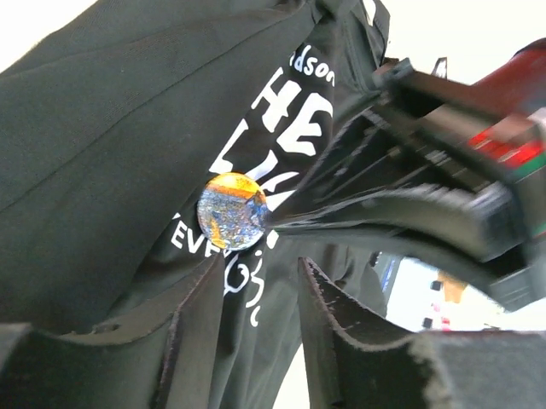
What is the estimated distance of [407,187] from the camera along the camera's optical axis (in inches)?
4.77

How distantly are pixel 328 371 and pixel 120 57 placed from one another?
0.428 ft

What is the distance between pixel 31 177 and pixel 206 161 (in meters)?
0.08

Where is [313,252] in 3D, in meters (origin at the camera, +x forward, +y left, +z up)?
(0.287, -0.030, -0.039)

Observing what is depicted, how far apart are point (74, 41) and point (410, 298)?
2.377 ft

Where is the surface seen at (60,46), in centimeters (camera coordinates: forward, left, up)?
(11.3, 7.5, 5.5)

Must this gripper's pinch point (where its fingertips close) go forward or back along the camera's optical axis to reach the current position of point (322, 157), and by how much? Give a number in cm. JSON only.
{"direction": "forward", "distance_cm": 3.5}

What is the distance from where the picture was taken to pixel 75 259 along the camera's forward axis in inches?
4.78

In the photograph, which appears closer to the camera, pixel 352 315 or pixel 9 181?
pixel 352 315

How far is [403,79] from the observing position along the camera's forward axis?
15.1cm

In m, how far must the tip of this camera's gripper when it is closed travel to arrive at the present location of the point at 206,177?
0.06

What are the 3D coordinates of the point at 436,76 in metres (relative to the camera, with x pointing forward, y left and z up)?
(0.137, -0.065, 0.054)

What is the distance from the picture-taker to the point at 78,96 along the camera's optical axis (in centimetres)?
11.7

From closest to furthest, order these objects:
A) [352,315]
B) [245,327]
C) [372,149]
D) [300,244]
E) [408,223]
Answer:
[352,315] < [408,223] < [372,149] < [245,327] < [300,244]

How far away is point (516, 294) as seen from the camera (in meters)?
0.11

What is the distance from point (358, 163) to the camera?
160 mm

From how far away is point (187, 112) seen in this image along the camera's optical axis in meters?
0.15

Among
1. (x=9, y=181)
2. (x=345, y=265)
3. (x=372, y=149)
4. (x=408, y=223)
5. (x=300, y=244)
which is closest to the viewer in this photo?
(x=9, y=181)

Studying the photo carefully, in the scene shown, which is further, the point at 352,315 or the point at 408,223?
the point at 408,223

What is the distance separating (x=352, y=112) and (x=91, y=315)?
0.28 meters

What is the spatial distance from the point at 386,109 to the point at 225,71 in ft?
0.27

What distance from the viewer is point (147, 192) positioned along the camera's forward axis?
14.2 cm

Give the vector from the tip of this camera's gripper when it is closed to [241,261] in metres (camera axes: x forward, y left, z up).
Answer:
(0.051, 0.014, -0.008)

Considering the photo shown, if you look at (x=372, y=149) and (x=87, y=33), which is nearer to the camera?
(x=87, y=33)

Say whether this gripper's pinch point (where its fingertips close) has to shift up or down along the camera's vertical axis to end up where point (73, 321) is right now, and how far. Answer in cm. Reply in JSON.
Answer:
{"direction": "down", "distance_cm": 1.9}

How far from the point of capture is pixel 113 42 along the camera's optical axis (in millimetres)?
127

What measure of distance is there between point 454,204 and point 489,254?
1.9 cm
